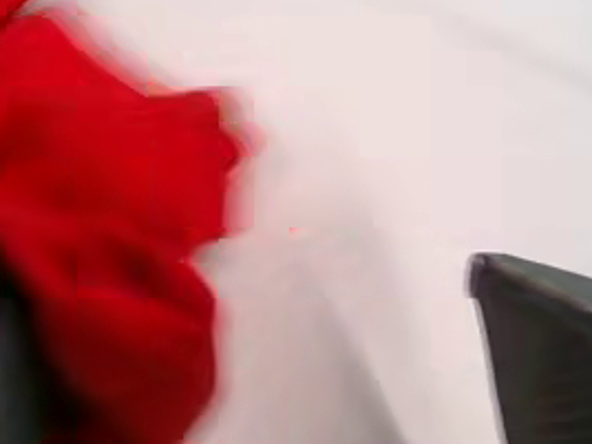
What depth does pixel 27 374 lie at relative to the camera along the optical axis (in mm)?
74

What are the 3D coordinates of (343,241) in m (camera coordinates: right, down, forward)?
(0.008, 0.004, 0.160)

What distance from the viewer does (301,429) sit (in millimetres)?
134

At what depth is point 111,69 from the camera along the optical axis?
6.29 inches

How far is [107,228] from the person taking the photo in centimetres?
9.2

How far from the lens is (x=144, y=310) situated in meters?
0.080

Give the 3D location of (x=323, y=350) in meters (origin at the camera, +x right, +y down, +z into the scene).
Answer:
(0.004, 0.021, 0.144)

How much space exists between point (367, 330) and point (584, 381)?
0.074 m

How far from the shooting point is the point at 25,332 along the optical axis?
7.4cm

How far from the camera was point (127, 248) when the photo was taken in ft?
0.298

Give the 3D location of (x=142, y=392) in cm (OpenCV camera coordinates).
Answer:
(-1.6, 1.7, 8.7)

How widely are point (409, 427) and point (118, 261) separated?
0.213ft

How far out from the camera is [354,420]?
136mm

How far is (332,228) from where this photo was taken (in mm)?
162
